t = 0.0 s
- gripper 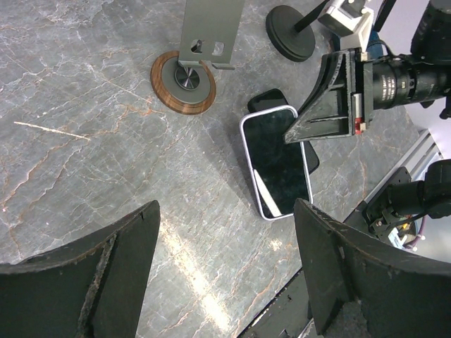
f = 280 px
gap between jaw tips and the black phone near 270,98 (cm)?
33.0 cm
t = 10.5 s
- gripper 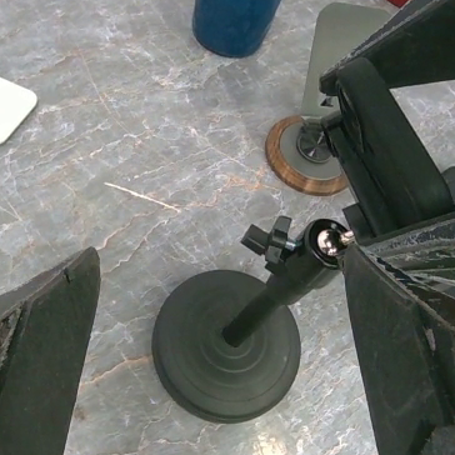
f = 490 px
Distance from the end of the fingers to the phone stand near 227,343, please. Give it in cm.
22.1 cm
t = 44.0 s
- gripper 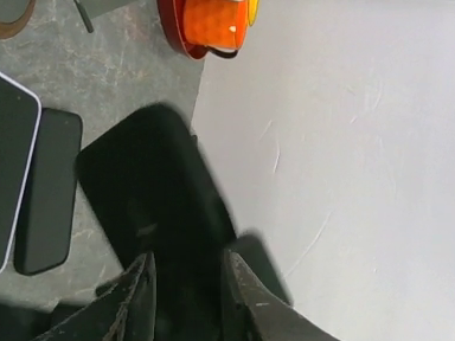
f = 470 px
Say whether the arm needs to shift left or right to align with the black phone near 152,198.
left
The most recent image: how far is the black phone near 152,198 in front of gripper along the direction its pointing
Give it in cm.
3.8 cm
